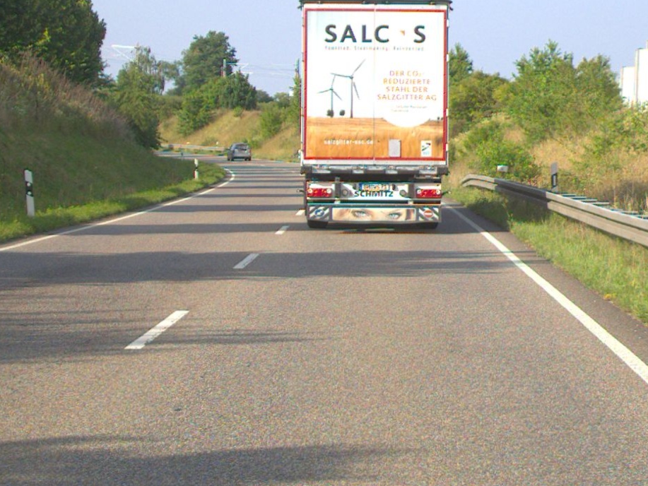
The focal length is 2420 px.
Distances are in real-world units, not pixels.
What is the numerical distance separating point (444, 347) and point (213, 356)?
1.90m

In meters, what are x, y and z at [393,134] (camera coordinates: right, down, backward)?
(1.17, -1.81, -40.65)

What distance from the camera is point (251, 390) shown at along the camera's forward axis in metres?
14.9

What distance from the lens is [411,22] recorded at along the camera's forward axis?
40.8m

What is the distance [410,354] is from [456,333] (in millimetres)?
1929

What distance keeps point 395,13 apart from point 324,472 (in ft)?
98.8

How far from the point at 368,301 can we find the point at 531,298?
1.67m

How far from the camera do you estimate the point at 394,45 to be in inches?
1607

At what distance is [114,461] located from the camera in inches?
452

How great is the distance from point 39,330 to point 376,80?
22.1m

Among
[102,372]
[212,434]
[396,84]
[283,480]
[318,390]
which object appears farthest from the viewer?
[396,84]

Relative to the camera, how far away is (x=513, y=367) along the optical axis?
649 inches

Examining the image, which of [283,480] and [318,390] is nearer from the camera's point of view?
[283,480]

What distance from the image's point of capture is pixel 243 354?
17220 mm

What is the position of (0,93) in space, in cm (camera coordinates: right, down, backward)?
(-976, -449, -7344)

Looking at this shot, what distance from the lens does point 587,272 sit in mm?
28490

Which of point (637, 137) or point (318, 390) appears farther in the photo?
point (637, 137)

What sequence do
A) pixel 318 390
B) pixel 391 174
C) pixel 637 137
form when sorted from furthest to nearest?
1. pixel 637 137
2. pixel 391 174
3. pixel 318 390

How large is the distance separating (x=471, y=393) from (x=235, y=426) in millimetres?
2244

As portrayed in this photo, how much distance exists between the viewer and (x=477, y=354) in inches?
683

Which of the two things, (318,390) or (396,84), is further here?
(396,84)

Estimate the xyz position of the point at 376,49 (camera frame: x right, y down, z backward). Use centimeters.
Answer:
(88, -325, -4080)

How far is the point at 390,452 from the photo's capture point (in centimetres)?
1192
